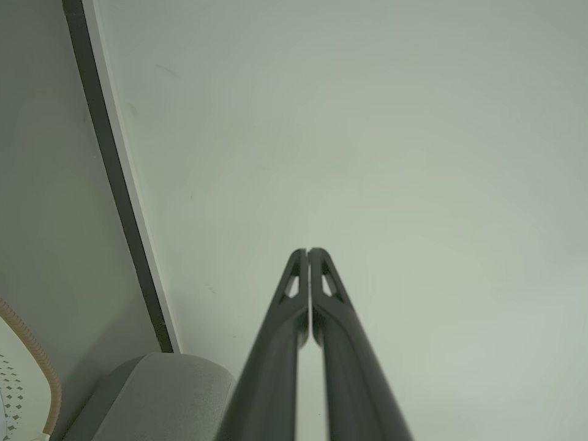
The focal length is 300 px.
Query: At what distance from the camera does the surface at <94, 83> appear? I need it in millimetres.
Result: Roughly 642 millimetres.
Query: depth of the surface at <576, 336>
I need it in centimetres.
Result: I'd say 87.0 centimetres.
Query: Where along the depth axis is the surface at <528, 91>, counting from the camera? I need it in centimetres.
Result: Approximately 60.4 centimetres.
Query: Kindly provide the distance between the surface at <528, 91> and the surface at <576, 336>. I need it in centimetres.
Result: Somewhere around 79.8 centimetres.
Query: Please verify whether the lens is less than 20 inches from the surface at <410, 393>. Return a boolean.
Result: False
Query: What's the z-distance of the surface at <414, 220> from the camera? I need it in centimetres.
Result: Roughly 74.1 centimetres from the viewpoint.
